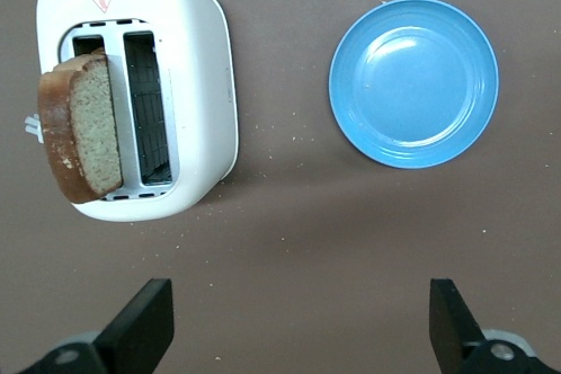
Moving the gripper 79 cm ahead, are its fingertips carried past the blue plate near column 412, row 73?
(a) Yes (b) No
(a) Yes
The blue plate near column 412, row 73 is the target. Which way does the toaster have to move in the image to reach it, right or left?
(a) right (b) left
(a) right
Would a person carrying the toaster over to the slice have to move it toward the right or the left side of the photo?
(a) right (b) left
(b) left
